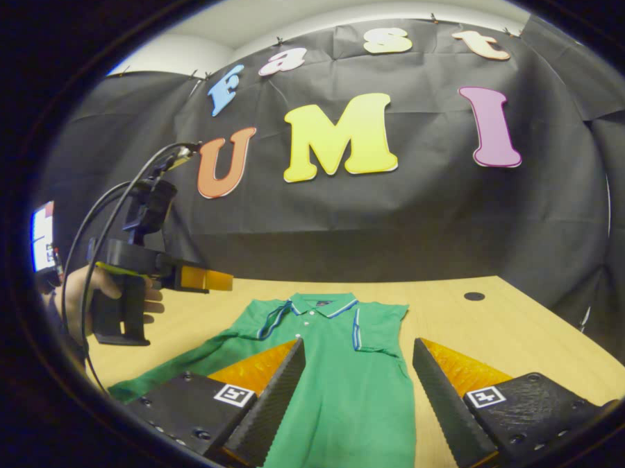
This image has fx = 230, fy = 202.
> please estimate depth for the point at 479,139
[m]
0.410
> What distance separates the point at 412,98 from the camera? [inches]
19.9
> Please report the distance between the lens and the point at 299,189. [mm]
666
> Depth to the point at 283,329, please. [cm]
40.7
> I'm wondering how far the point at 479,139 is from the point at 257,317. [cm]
74.8
